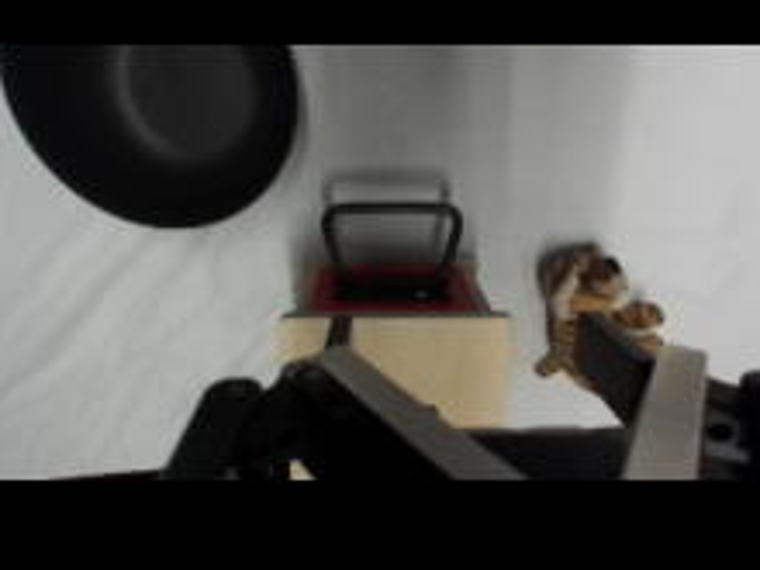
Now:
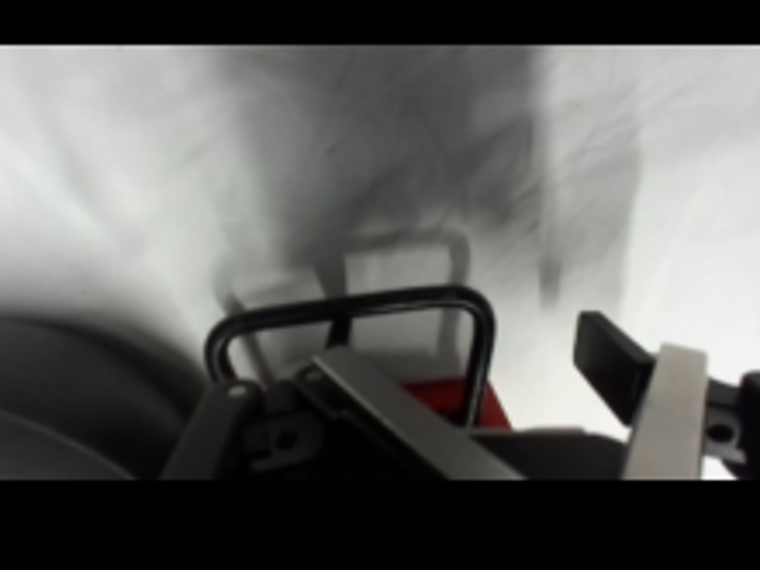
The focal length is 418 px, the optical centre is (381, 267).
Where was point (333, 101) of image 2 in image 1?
out of view
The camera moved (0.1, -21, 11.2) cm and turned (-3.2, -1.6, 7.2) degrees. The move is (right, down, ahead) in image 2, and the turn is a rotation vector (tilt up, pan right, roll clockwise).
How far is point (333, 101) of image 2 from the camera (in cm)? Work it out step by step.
In image 1: out of view, so can't triangulate
Depth by eye ~ 14.0 cm
